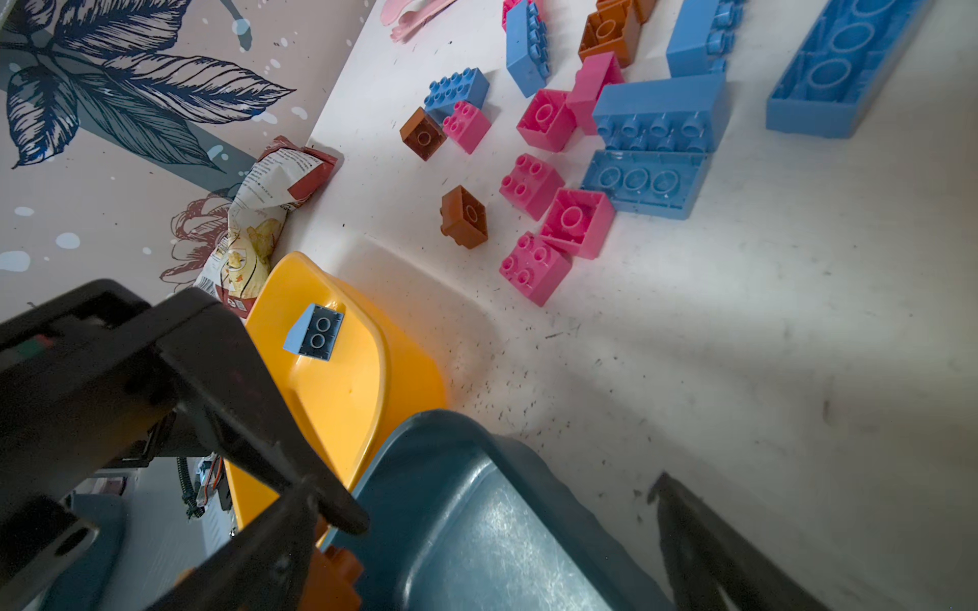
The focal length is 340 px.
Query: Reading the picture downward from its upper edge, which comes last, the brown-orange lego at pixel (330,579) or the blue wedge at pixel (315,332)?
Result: the brown-orange lego
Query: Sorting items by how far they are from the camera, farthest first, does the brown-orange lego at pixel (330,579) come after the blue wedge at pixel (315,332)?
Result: yes
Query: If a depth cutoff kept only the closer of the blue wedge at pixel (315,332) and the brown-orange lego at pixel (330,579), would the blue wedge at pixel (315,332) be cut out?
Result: yes
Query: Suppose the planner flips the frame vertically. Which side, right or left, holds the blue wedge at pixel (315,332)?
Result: left
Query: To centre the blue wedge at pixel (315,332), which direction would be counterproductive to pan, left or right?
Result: right
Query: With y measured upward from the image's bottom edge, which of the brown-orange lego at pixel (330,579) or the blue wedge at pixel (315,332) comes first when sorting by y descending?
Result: the blue wedge
